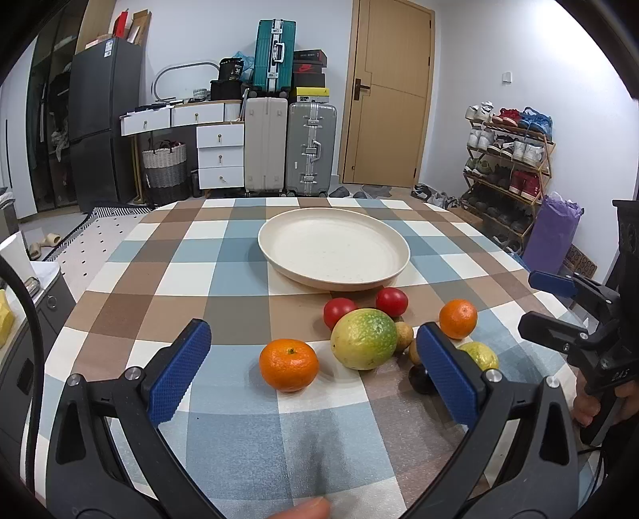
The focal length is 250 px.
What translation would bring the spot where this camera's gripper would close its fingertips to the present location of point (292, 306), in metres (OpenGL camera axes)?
(-0.020, -0.022, -0.110)

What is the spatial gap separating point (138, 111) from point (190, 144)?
0.54 m

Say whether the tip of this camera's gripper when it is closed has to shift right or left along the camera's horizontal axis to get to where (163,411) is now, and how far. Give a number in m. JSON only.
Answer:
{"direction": "left", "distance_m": 0.049}

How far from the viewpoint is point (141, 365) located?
0.499 ft

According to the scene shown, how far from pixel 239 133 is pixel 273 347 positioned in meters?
1.68

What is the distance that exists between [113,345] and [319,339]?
0.648ft

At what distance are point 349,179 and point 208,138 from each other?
1.40 m

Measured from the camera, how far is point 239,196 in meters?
1.76

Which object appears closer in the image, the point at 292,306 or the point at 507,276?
the point at 292,306

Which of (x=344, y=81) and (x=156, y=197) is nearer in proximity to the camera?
(x=156, y=197)

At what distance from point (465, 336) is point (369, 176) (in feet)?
7.73

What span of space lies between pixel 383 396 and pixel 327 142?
67.80 inches

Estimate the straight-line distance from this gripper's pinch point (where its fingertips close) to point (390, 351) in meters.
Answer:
0.07

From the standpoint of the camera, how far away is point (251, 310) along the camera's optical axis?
230mm

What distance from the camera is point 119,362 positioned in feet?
0.48

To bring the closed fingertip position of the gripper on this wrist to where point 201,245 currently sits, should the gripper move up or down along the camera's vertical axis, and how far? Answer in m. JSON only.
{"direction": "up", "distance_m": 0.041}

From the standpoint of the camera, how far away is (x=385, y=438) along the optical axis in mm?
126

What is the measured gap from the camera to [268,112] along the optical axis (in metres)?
1.47

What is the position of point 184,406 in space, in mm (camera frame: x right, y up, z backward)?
(-93, -113, -133)

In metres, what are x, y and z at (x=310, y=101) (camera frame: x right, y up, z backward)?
(-0.013, 1.086, -1.567)

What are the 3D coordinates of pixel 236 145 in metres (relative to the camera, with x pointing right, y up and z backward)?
(-0.537, 0.731, -1.561)

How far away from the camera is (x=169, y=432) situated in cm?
11.2

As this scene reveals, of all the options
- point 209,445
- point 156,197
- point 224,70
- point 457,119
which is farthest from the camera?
point 457,119

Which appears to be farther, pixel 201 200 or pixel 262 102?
pixel 262 102

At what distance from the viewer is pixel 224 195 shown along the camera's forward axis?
5.807 ft

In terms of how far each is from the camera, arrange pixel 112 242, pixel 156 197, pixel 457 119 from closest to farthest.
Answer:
pixel 112 242
pixel 156 197
pixel 457 119

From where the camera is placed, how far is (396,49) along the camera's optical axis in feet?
5.50
